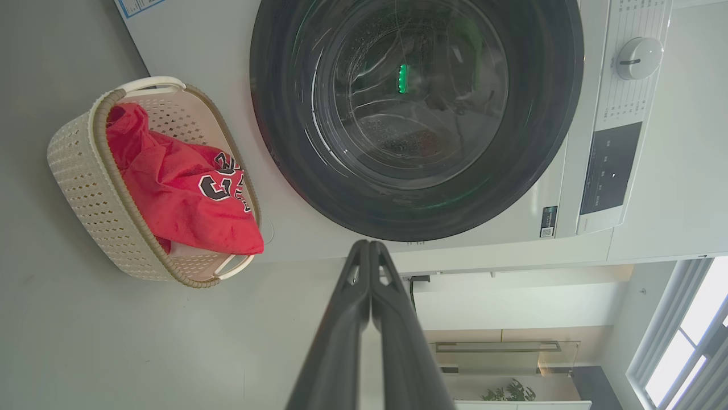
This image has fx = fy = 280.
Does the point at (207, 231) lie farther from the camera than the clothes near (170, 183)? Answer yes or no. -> Yes
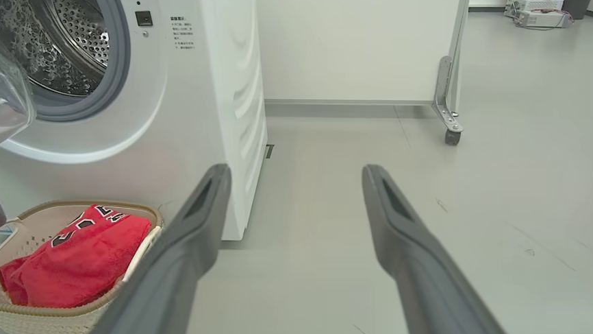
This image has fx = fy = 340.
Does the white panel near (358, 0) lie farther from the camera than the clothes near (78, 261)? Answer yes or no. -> Yes
